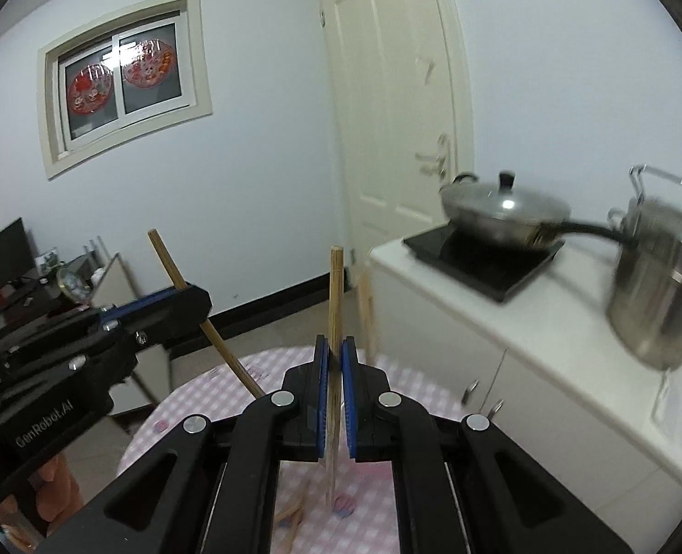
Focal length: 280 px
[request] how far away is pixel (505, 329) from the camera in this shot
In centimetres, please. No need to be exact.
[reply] 40 centimetres
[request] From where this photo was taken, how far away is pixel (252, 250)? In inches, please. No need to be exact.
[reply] 64 inches
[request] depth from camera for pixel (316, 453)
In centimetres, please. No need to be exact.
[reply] 6 centimetres
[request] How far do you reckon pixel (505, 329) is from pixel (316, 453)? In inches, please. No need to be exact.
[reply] 17 inches
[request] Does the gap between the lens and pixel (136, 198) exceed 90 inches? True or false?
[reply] false
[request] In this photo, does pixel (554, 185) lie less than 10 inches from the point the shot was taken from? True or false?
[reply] false
